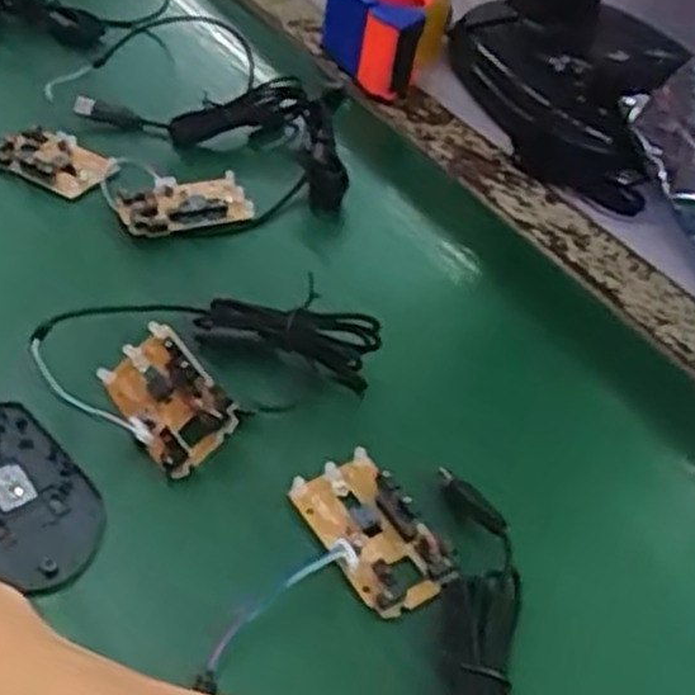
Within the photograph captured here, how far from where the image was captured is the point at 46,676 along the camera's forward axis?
250mm

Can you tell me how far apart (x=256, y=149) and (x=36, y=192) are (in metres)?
0.15

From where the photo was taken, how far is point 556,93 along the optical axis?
69.2 cm

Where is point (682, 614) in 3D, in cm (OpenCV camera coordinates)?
(15.6, 12.4, 45.6)

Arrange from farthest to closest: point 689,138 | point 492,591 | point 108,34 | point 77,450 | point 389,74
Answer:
point 108,34 → point 389,74 → point 689,138 → point 77,450 → point 492,591

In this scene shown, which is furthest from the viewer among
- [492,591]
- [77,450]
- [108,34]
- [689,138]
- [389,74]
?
[108,34]

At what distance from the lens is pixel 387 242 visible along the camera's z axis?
2.042 feet

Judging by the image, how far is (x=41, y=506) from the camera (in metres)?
0.45

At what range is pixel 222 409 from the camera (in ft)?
1.54

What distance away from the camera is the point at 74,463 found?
0.47 m

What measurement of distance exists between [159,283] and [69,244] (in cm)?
7.0

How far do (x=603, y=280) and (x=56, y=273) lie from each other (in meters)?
0.34

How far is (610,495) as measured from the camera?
1.581 ft

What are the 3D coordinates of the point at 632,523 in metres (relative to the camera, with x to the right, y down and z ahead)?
(0.139, 0.085, 0.475)

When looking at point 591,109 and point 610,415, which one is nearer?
point 610,415

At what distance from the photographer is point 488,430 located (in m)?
0.51

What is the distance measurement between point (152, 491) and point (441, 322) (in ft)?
0.63

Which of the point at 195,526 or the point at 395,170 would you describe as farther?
the point at 395,170

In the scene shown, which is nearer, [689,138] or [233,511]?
[233,511]

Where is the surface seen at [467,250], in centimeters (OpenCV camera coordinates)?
(7.7, -6.3, 62.0)

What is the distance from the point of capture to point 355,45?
76.7cm

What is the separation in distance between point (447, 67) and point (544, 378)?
357 millimetres

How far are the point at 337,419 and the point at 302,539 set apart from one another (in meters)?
0.08
